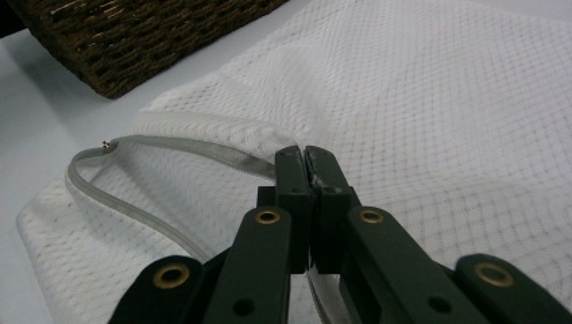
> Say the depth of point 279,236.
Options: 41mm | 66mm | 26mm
66mm
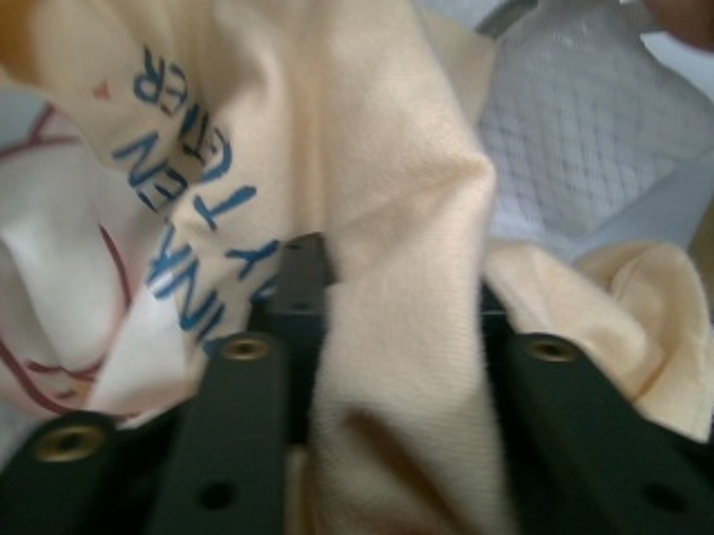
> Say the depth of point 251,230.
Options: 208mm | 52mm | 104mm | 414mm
104mm
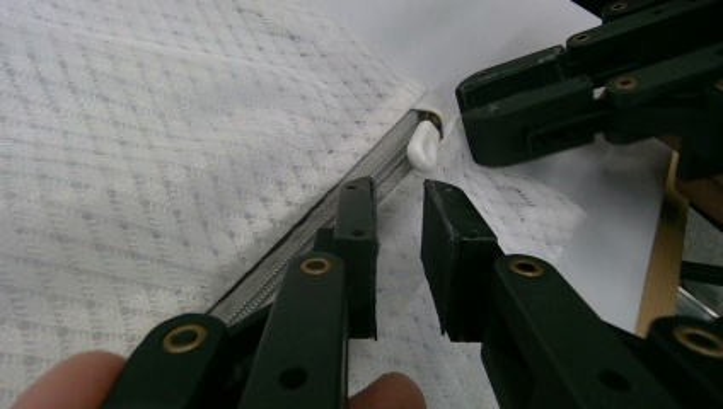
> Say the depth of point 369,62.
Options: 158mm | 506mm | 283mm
158mm
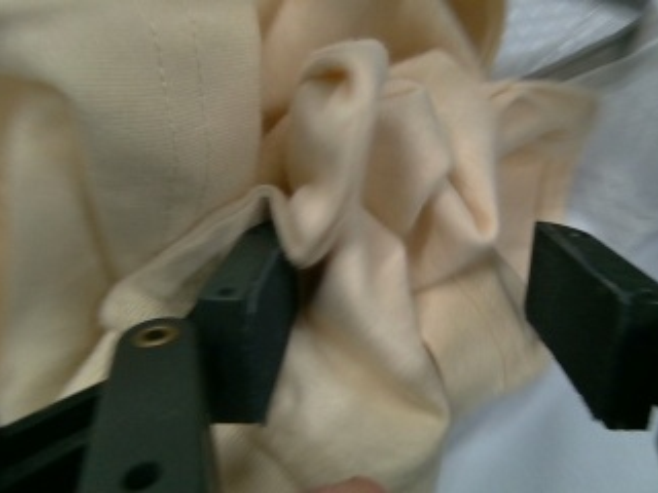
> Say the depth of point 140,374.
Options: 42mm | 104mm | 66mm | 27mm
66mm
